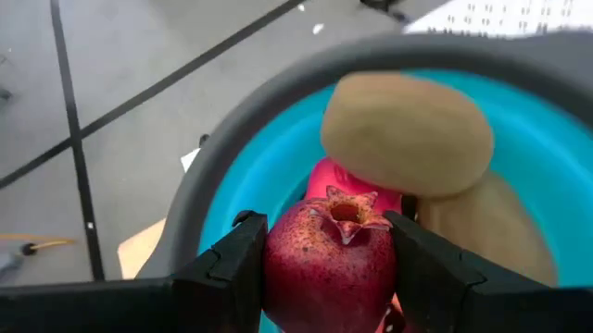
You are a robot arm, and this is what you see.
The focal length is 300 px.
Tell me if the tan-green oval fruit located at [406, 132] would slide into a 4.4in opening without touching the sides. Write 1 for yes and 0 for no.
1
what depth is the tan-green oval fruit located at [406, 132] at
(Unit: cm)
11.4cm
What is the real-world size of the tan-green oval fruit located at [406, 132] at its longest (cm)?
6.8cm
